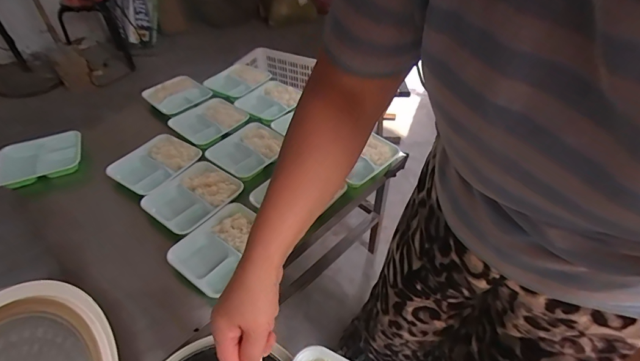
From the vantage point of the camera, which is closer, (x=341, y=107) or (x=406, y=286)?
(x=341, y=107)

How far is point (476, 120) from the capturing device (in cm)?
27.1

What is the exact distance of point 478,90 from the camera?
0.256 meters

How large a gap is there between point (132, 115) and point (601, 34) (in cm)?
139.7

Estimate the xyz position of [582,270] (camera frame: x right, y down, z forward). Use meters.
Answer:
(0.238, 0.081, 0.324)

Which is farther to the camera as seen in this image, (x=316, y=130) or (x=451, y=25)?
(x=316, y=130)

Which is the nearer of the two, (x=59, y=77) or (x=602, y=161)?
(x=602, y=161)

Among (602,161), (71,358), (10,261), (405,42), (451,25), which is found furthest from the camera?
(10,261)

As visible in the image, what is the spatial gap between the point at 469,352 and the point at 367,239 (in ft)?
2.938

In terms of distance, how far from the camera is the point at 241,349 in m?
0.365

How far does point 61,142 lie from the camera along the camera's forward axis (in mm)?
1058

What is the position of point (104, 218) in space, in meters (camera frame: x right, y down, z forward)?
(-0.509, 0.090, 0.843)

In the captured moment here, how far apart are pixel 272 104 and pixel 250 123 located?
0.136 metres

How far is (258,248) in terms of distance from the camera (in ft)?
1.218

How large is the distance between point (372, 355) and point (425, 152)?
1.380m

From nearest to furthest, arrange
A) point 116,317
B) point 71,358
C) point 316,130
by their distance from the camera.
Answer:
point 316,130, point 71,358, point 116,317

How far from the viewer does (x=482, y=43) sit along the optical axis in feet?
0.783

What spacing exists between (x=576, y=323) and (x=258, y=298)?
342mm

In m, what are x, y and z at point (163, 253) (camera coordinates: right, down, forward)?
(-0.359, 0.167, 0.819)

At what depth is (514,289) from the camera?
394 mm

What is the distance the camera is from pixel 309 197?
383mm

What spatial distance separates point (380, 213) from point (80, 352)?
1010mm

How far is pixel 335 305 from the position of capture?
1367mm
